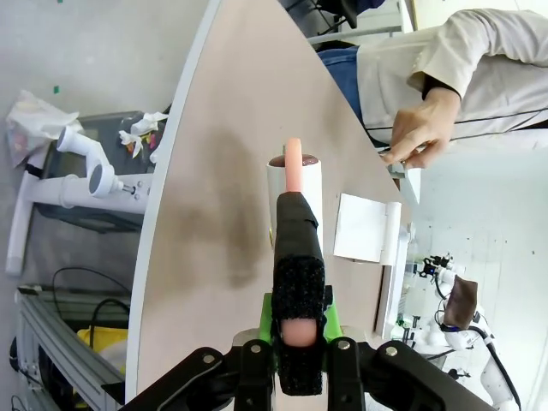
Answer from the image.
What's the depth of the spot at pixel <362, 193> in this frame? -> That's 0.612m.
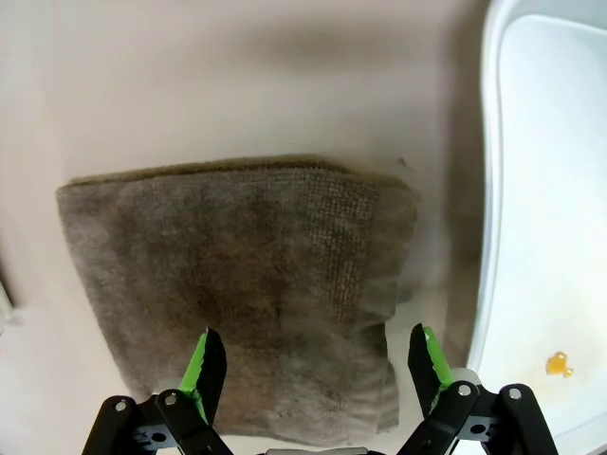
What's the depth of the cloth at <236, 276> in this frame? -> That's 0.143m.
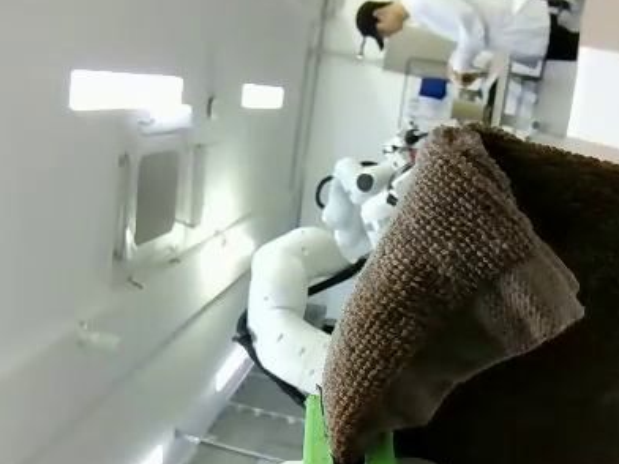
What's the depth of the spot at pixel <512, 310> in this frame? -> That's 0.108m.
